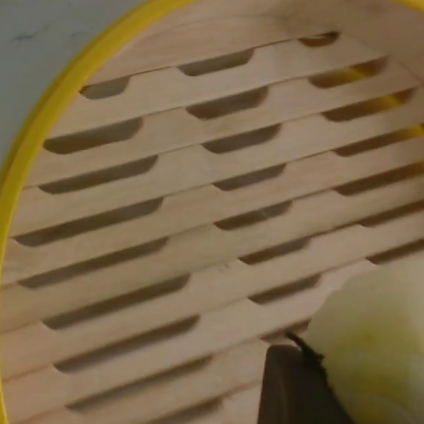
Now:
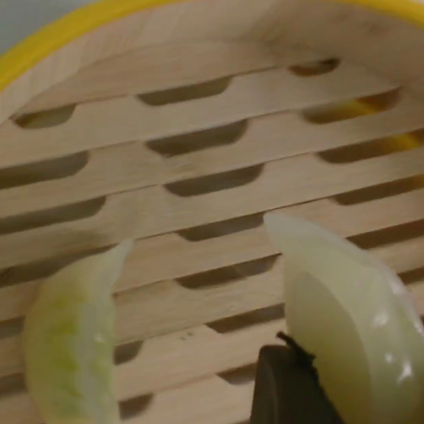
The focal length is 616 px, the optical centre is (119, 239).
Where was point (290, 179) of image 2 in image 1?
[301, 136]
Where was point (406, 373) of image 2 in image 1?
moved
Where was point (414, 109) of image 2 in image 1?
[398, 74]
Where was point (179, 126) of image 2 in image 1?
[213, 93]
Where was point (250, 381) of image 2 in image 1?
[273, 300]
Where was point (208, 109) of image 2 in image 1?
[235, 78]
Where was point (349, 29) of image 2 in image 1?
[351, 9]
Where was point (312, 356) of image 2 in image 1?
on the gripper
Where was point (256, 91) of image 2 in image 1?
[273, 61]
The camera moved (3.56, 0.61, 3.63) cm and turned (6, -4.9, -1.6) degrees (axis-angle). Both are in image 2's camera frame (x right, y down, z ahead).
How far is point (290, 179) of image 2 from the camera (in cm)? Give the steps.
Match in image 1: (301, 136)
Lens distortion: small
With the camera's turn undone = (301, 136) rotated by (-6, 4.9, 1.6) degrees = (359, 205)
Disparity in x = 359 - 290 = 69 px
Pixels from centre = 359 - 119 = 240 px
Depth = (focal length · move right - pixels from centre · move ahead) / disparity = (616 · 3.56 - 240 · 3.63) / 69 = (2192.96 - 871.2) / 69 = 1321.76 / 69 = 19.2 cm
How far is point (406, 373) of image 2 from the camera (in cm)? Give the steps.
Match in image 1: it moved, so can't triangulate
Estimated depth ≈ 10.0 cm
